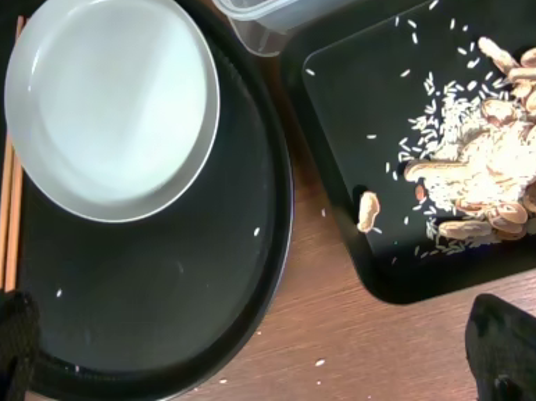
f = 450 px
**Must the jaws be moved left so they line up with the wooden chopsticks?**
Yes.

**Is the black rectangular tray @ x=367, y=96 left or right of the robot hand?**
Right!

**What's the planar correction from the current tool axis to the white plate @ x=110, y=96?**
Aligning the claw with the white plate @ x=110, y=96 in the end effector's frame takes 115 millimeters to the left and 41 millimeters down.

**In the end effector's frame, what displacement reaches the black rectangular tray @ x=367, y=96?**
Move 81 millimeters to the right, 26 millimeters down and 234 millimeters forward.

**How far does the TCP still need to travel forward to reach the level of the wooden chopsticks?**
Looks like 264 millimeters.

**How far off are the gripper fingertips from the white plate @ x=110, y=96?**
Estimated at 303 millimeters.

